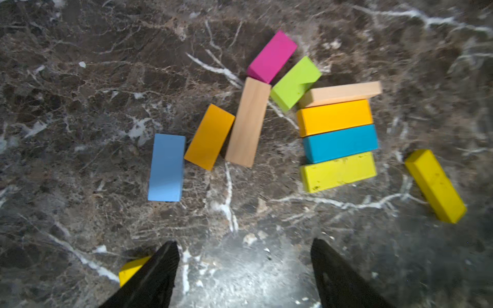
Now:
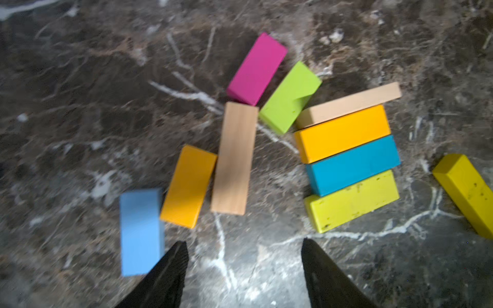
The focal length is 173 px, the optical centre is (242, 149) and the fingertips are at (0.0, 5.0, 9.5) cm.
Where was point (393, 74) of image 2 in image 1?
[377, 80]
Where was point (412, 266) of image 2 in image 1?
[384, 237]
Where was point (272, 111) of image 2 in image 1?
[281, 90]
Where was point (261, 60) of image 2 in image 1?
[276, 50]
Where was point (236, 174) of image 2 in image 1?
[248, 134]
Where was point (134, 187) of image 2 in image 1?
[165, 133]
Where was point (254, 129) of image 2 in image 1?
[266, 103]
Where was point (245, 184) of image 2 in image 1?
[254, 144]
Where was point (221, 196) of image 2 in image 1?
[234, 150]
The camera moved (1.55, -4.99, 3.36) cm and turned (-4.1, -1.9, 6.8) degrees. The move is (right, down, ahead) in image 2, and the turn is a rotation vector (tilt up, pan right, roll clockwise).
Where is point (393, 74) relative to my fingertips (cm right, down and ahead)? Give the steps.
Same point in image 1: (377, 80)
Lens distortion: small
Corrected for the turn = (377, 80) rotated by (4.1, 1.9, -6.8) degrees = (381, 46)
Parallax in y = 46 − 74 = -28 px
Pixels from centre = 46 − 149 = -103 px
Depth = (focal length × move down − pixels from centre × move ahead) ÷ parallax = (173 × (-4.99) − (-103) × 3.36) ÷ (-28) = (-863.27 − (-346.08)) ÷ (-28) = -517.19 ÷ (-28) = 18.5 cm
Right of the camera ≈ 16.3 cm
Down from the camera ≈ -7.6 cm
Offset = (right, down, depth) − fingertips = (16.3, -7.6, 18.5) − (0.0, 5.0, 9.5) = (16.3, -12.6, 9.0) cm
If I closed now, would that point be between the fingertips? no
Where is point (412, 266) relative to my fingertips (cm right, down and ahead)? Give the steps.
Same point in image 1: (384, 237)
Lens distortion: small
Corrected for the turn = (384, 237) rotated by (4.1, 1.9, -6.8) degrees = (398, 207)
Parallax in y = 207 − 266 = -59 px
Pixels from centre = 207 − 149 = 58 px
Depth = (focal length × move down − pixels from centre × move ahead) ÷ parallax = (173 × (-4.99) − 58 × 3.36) ÷ (-59) = (-863.27 − 194.88) ÷ (-59) = -1058.15 ÷ (-59) = 17.9 cm
Right of the camera ≈ 17.7 cm
Down from the camera ≈ 11.3 cm
Offset = (right, down, depth) − fingertips = (17.7, 11.3, 17.9) − (0.0, 5.0, 9.5) = (17.7, 6.3, 8.4) cm
If I closed now, would that point be between the fingertips? no
